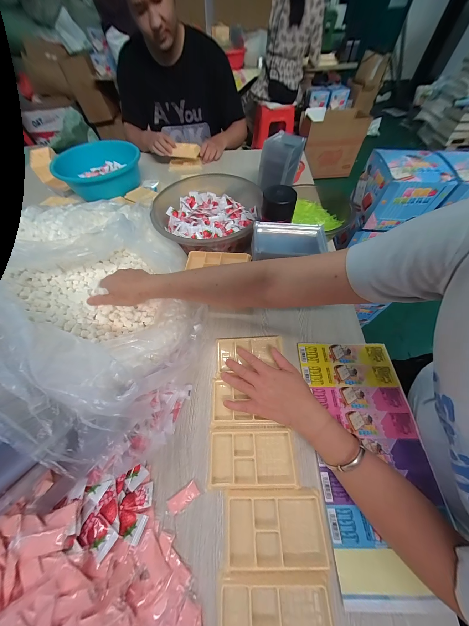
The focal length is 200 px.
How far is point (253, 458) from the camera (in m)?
0.308
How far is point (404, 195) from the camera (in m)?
0.477
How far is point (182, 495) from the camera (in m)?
0.285
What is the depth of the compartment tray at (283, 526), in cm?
26.9
